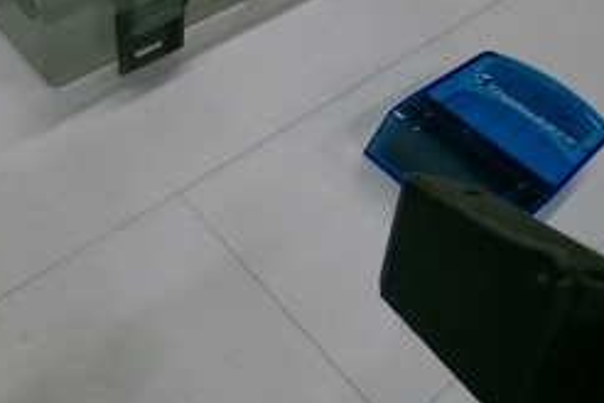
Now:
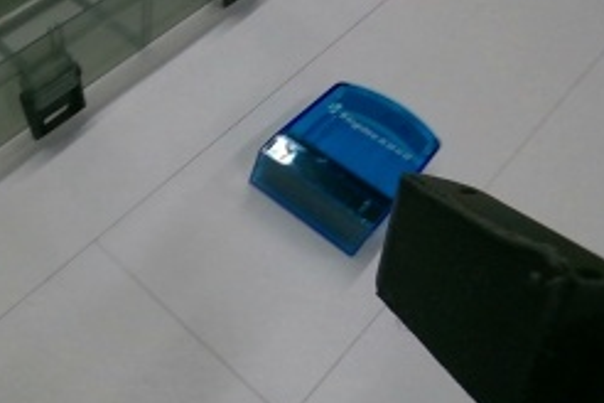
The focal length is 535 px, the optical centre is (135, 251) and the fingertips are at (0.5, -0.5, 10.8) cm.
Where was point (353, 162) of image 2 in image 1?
[501, 140]
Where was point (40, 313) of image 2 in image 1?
[107, 264]
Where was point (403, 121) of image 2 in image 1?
[562, 103]
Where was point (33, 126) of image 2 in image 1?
[120, 60]
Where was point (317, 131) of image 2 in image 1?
[456, 102]
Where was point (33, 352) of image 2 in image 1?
[94, 307]
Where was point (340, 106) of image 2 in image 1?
[487, 77]
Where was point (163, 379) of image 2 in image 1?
[247, 360]
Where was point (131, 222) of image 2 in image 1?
[222, 178]
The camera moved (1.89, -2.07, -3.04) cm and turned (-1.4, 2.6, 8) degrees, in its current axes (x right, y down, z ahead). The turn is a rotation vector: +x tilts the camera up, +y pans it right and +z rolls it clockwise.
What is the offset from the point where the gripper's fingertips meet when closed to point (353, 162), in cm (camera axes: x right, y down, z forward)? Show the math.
In image 1: (501, 140)
Lens distortion: small
Corrected for the turn = (501, 140) rotated by (1.4, -2.6, -8) degrees = (449, 82)
Parallax in x = 449 - 353 = 96 px
Pixels from centre = 449 - 135 = 314 px
Depth = (focal length × move right - pixels from centre × move ahead) / parallax = (535 × 1.89 - 314 × (-3.04)) / 96 = (1011.15 - (-954.56)) / 96 = 1965.71 / 96 = 20.5 cm
Right of the camera = (x - centre x) × depth / focal length = (353 - 135) × 20.5 / 535 = 8.4 cm
Down from the camera = (y - centre y) × depth / focal length = (162 - 251) × 20.5 / 535 = -3.4 cm
From the fingertips = (right, down, depth) - fingertips = (8.4, -3.4, 20.5) - (0.5, -0.5, 10.8) = (7.9, -2.9, 9.7) cm
Would the fingertips close on that exact spot? no
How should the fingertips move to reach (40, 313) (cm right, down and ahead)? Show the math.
In image 1: (107, 264)
Lens distortion: small
Corrected for the turn = (107, 264) rotated by (1.4, -2.6, -8) degrees = (84, 256)
Parallax in y = 256 - 313 = -57 px
Pixels from centre = 256 - 251 = 5 px
Depth = (focal length × move down - pixels from centre × move ahead) / parallax = (535 × (-2.07) - 5 × (-3.04)) / (-57) = (-1107.45 - (-15.2)) / (-57) = -1092.25 / (-57) = 19.2 cm
Right of the camera = (x - centre x) × depth / focal length = (40 - 135) × 19.2 / 535 = -3.4 cm
Down from the camera = (y - centre y) × depth / focal length = (313 - 251) × 19.2 / 535 = 2.2 cm
From the fingertips = (right, down, depth) - fingertips = (-3.4, 2.2, 19.2) - (0.5, -0.5, 10.8) = (-3.9, 2.7, 8.4) cm
Would the fingertips close on that exact spot? no
